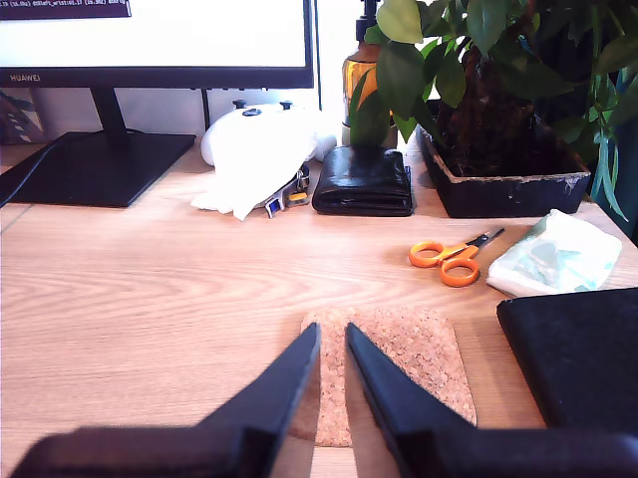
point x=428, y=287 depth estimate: 337 millimetres
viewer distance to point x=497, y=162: 458 millimetres
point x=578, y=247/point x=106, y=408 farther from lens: point x=578, y=247
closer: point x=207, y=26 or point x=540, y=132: point x=207, y=26
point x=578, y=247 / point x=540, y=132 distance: 179 millimetres
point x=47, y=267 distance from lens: 377 millimetres
